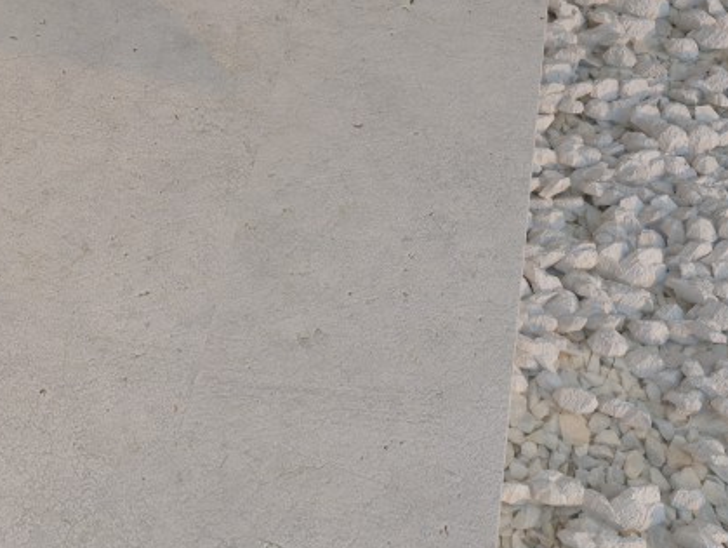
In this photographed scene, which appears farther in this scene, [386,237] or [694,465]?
[386,237]

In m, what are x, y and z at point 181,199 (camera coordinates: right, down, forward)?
(-0.26, -0.11, 2.17)

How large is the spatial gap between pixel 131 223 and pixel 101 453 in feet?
1.34

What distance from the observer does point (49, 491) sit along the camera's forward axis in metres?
1.78

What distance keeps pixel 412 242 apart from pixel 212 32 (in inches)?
20.9

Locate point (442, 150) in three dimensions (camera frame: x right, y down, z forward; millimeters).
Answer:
(112, -180, 2332)

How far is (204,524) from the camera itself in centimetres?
178

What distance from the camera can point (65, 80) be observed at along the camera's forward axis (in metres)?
2.32

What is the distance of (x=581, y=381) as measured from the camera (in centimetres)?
212

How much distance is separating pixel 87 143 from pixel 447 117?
550 mm

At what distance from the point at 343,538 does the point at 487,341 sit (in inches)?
15.4

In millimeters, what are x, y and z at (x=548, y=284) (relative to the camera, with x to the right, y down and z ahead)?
(254, 17, 2200)

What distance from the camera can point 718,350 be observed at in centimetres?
220

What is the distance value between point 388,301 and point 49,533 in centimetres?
59

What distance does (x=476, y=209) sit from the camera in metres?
2.25

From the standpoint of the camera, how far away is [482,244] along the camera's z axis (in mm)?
2201

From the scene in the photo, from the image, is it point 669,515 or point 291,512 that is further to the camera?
point 669,515

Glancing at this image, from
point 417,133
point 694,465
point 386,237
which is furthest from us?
point 417,133

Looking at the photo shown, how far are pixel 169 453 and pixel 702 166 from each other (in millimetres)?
1009

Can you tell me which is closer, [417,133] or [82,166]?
[82,166]

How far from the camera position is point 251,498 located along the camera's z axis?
5.98ft

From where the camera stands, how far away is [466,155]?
233 cm

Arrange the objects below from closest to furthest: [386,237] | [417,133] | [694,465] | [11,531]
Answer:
[11,531] < [694,465] < [386,237] < [417,133]
